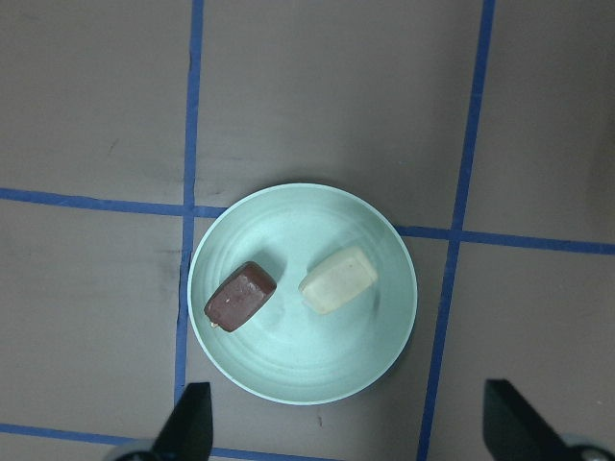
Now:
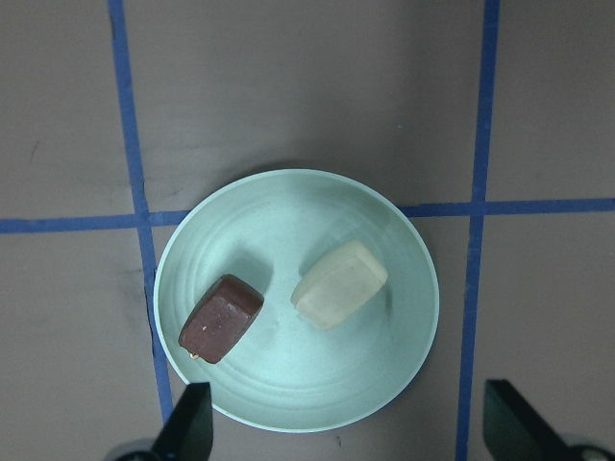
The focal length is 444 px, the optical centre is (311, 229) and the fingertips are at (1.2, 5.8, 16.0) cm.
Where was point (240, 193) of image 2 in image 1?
[269, 198]
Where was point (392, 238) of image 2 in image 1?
[385, 250]
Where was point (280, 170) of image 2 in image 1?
[304, 184]
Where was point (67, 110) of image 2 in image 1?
[145, 119]
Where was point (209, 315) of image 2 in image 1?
[234, 290]
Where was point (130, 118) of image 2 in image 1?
[192, 131]
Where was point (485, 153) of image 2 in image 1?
[465, 192]
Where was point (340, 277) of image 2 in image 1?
[340, 272]
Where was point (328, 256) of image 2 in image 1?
[332, 256]
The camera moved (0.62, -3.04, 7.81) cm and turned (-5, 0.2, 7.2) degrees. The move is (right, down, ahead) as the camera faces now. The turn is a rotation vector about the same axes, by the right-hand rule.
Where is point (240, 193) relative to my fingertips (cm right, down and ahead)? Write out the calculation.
In image 1: (269, 198)
Lens distortion: small
With the camera's turn undone = (269, 198) rotated by (5, -0.2, -7.2) degrees = (261, 165)
Parallax in y = 165 - 193 = -28 px
Pixels from centre = 165 - 229 = -64 px
Depth = (focal length * move down - pixels from centre * move ahead) / parallax = (444 * (-3.04) - (-64) * 7.81) / (-28) = (-1349.76 - (-499.84)) / (-28) = -849.92 / (-28) = 30.4 cm
Right of the camera = (x - centre x) * depth / focal length = (240 - 311) * 30.4 / 444 = -4.9 cm
Down from the camera = (y - centre y) * depth / focal length = (193 - 229) * 30.4 / 444 = -2.5 cm
From the fingertips = (right, down, depth) - fingertips = (-4.9, -2.5, 30.4) - (1.2, 5.8, 16.0) = (-6.1, -8.3, 14.4) cm
Would the fingertips close on that exact spot? no
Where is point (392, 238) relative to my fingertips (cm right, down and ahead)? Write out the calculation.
In image 1: (385, 250)
Lens distortion: small
With the camera's turn undone = (385, 250) rotated by (5, -0.2, -7.2) degrees = (383, 202)
Parallax in y = 202 - 238 = -36 px
Pixels from centre = 202 - 229 = -27 px
Depth = (focal length * move down - pixels from centre * move ahead) / parallax = (444 * (-3.04) - (-27) * 7.81) / (-36) = (-1349.76 - (-210.87)) / (-36) = -1138.89 / (-36) = 31.6 cm
Right of the camera = (x - centre x) * depth / focal length = (392 - 311) * 31.6 / 444 = 5.8 cm
Down from the camera = (y - centre y) * depth / focal length = (238 - 229) * 31.6 / 444 = 0.6 cm
From the fingertips = (right, down, depth) - fingertips = (5.8, 0.6, 31.6) - (1.2, 5.8, 16.0) = (4.6, -5.2, 15.6) cm
Would the fingertips close on that exact spot? no
